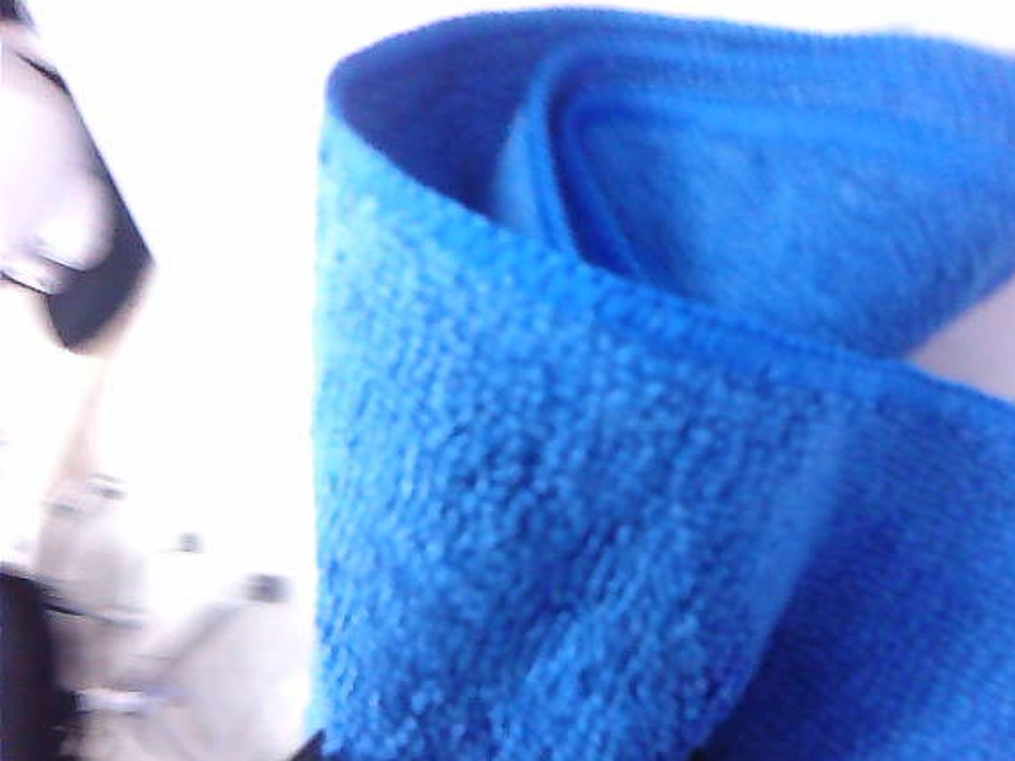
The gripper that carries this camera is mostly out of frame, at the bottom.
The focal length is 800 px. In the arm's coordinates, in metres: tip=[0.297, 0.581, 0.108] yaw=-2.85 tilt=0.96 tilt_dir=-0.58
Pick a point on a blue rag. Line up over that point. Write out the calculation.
Blue rag: pixel (652, 513)
Where the gripper would land: (502, 737)
Offset right in the image ~ 0.018 m
Offset up in the image ~ 0.027 m
Image right, in the arm's axes = (cos(yaw), sin(yaw)) = (cos(-2.85), sin(-2.85)) = (-0.958, -0.287)
Image up, in the arm's axes = (-sin(yaw), cos(yaw)) = (0.287, -0.958)
Move = offset right * image right + offset up * image up = 0.018 * (-0.958, -0.287) + 0.027 * (0.287, -0.958) = (-0.009, -0.031) m
New position = tip + move = (0.297, 0.581) + (-0.009, -0.031) = (0.288, 0.550) m
Length of the move = sqrt((-0.009)**2 + (-0.031)**2) = 0.032 m
Already lined up (within 0.02 m)? 0.032 >= 0.02, so no
